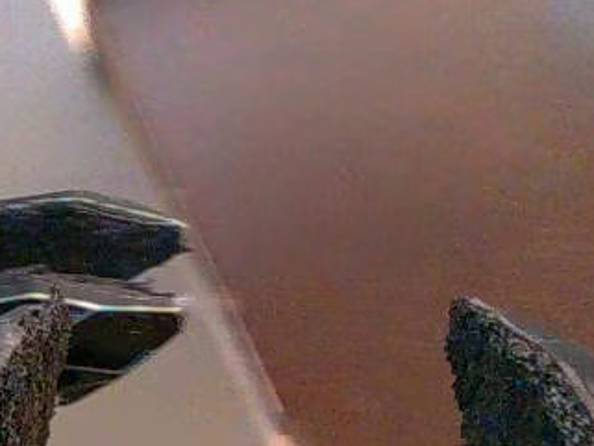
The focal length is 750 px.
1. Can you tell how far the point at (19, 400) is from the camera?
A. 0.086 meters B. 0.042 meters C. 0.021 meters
A
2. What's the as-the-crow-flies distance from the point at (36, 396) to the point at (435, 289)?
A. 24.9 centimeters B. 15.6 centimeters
B
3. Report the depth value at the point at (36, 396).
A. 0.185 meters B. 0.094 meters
B
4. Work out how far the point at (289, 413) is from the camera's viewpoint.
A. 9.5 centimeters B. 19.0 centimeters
B
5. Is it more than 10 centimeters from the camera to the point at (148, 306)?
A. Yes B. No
A
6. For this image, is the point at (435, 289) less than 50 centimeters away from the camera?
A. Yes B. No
A
